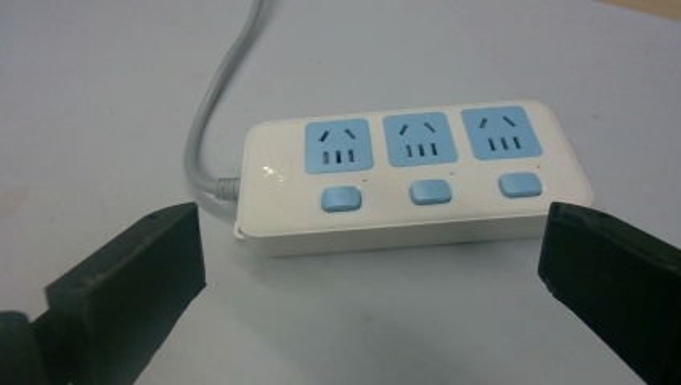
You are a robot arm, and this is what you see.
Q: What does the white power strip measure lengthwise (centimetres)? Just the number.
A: 16.3
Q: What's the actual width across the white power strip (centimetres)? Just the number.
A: 7.2
